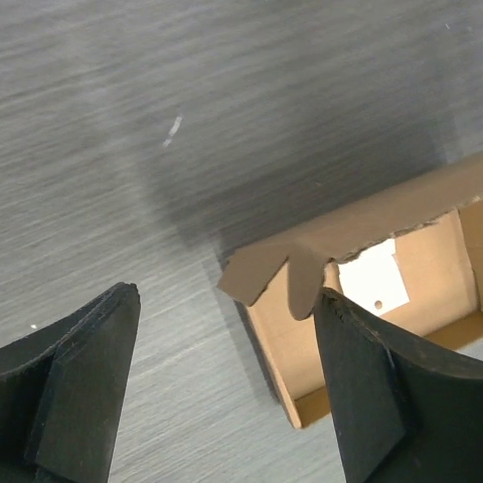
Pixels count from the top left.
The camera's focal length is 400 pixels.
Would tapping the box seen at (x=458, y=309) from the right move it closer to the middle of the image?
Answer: yes
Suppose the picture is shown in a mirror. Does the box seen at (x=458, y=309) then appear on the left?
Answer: yes
